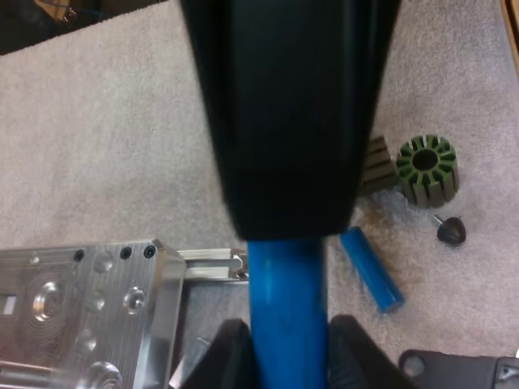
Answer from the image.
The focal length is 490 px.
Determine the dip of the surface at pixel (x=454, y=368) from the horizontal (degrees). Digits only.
6

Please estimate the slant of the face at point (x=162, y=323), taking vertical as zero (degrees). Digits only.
4

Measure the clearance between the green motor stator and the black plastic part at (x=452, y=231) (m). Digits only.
0.015

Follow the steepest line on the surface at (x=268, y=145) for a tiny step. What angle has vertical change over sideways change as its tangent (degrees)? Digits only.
60

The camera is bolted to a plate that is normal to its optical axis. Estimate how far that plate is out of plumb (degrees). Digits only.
56

